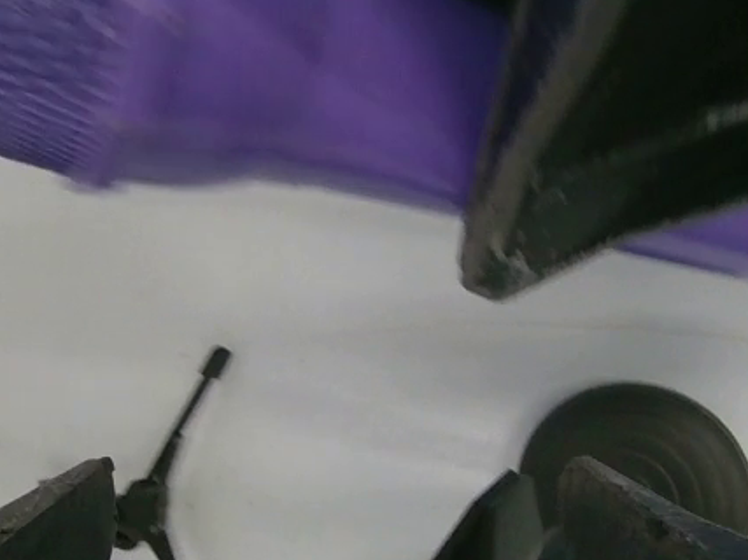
The left/right displacement of the clip stand @ (146, 496) relative to the tool tip is 130 mm to the left.
Ignoring sideways offset, the clip stand @ (146, 496) is ahead of the fingertips along the gripper's axis by 178 mm.
